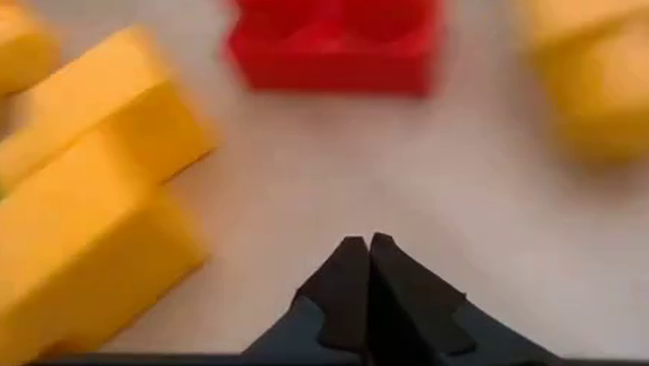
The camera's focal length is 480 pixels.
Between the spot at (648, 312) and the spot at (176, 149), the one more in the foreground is the spot at (648, 312).
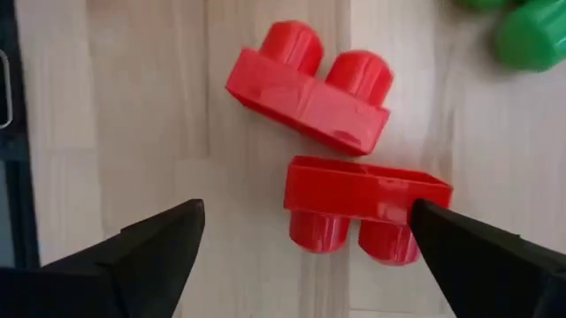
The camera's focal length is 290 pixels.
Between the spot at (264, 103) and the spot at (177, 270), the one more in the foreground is the spot at (177, 270).
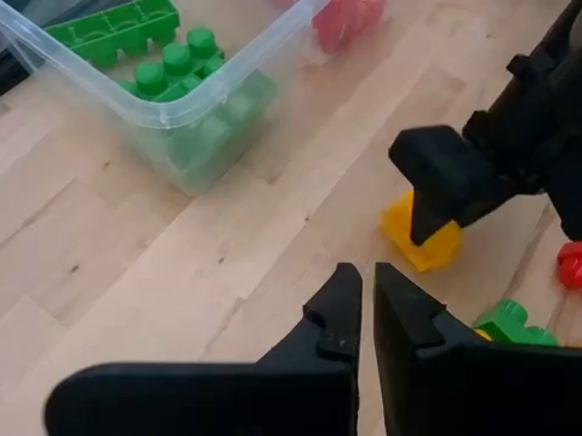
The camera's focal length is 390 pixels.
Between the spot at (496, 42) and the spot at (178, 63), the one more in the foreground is the spot at (178, 63).
